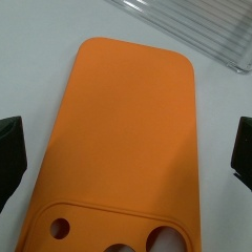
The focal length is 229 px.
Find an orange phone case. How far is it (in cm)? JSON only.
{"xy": [128, 130], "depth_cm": 11.8}
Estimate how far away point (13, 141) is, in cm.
8.0
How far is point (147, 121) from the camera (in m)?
0.12
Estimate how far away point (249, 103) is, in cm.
15.3
